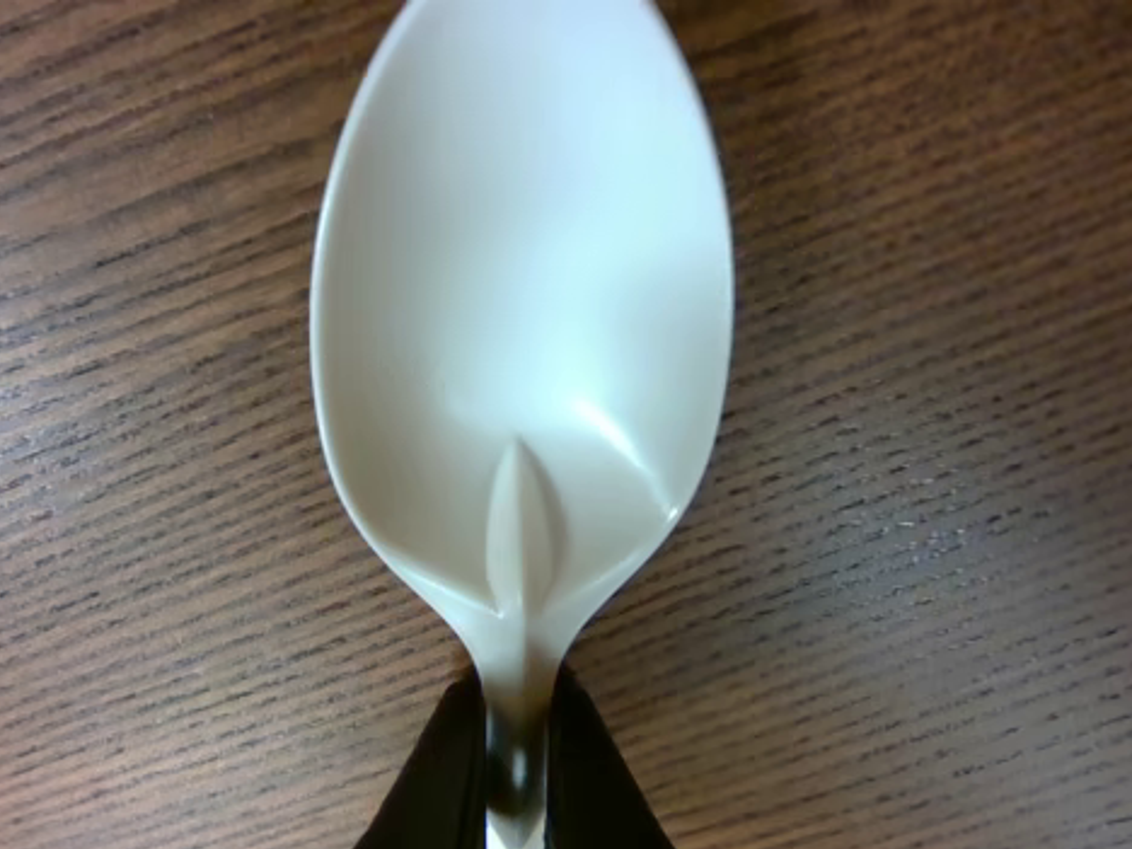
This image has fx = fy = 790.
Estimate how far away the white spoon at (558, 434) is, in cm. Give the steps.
Real size ≈ 4.0 cm
Edges: (322, 434), (712, 434)
Size in pixels = 712 - 322 = 390 px
Depth = focal length * real size / size in pixels = 790 * 4.0 / 390 = 8.1 cm
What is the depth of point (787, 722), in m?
0.098
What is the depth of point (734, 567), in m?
0.090
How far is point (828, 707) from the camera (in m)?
0.097
